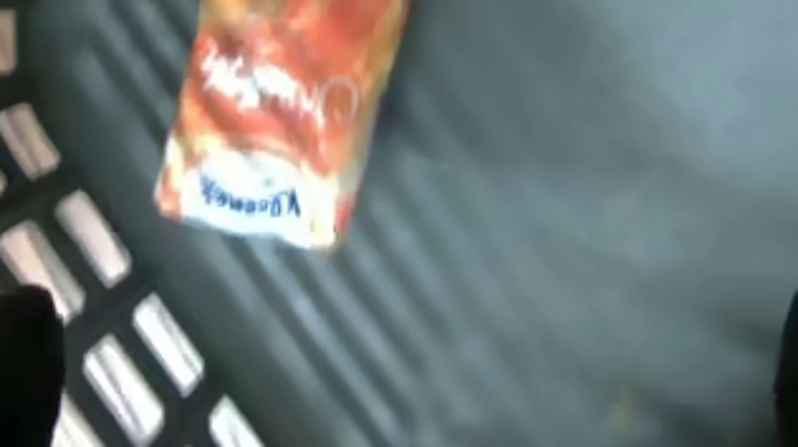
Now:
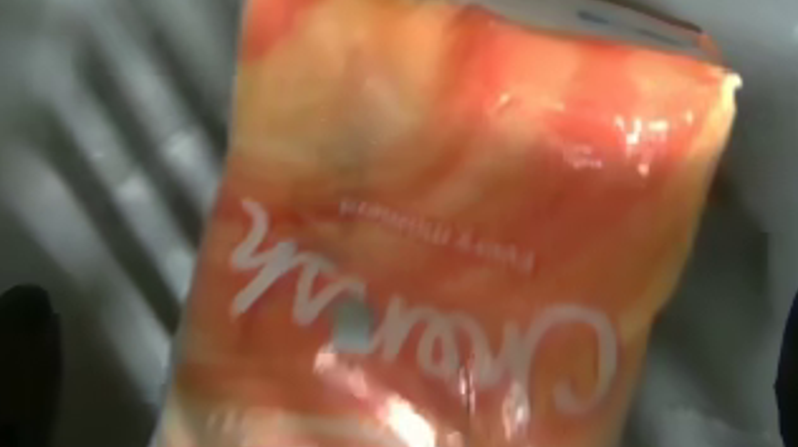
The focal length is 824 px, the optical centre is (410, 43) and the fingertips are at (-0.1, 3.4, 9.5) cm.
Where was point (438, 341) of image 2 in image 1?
[287, 95]
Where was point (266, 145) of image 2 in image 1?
[215, 17]
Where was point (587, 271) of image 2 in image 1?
[346, 61]
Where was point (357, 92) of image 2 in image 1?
out of view
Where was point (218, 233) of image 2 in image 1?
[195, 55]
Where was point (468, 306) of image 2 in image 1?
[299, 79]
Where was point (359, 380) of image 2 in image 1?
[254, 115]
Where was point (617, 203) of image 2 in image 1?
[355, 33]
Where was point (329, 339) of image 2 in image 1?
[242, 99]
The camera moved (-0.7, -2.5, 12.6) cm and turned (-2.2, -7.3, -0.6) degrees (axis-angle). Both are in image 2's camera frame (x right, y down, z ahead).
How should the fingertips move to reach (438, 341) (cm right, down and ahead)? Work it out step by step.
Match in image 1: (287, 95)
Lens distortion: small
With the camera's turn undone = (287, 95) rotated by (2.2, 7.3, 0.6) degrees = (393, 62)
Shift in y = 62 - 341 = -279 px
Pixels from centre = 62 - 43 = 19 px
Depth = (focal length * move down - pixels from centre * move ahead) / shift = (824 * (-2.5) - 19 * 12.6) / (-279) = (-2060 - 239.4) / (-279) = -2299.4 / (-279) = 8.2 cm
Right of the camera = (x - centre x) * depth / focal length = (438 - 410) * 8.2 / 824 = 0.3 cm
Down from the camera = (y - centre y) * depth / focal length = (341 - 43) * 8.2 / 824 = 3.0 cm
From the fingertips = (right, down, depth) - fingertips = (0.3, 3.0, 8.2) - (-0.1, 3.4, 9.5) = (0.4, -0.4, -1.3) cm
Between the fingers? yes
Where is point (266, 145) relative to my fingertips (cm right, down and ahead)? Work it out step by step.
Match in image 1: (215, 17)
Lens distortion: small
With the camera's turn undone = (215, 17) rotated by (2.2, 7.3, 0.6) degrees = (323, -15)
Shift in y = -15 - 145 = -160 px
Pixels from centre = -15 - 43 = -58 px
Depth = (focal length * move down - pixels from centre * move ahead) / shift = (824 * (-2.5) - (-58) * 12.6) / (-160) = (-2060 - (-730.8)) / (-160) = -1329.2 / (-160) = 8.3 cm
Right of the camera = (x - centre x) * depth / focal length = (266 - 410) * 8.3 / 824 = -1.5 cm
Down from the camera = (y - centre y) * depth / focal length = (145 - 43) * 8.3 / 824 = 1.0 cm
From the fingertips = (right, down, depth) - fingertips = (-1.5, 1.0, 8.3) - (-0.1, 3.4, 9.5) = (-1.4, -2.4, -1.2) cm
Between the fingers? no
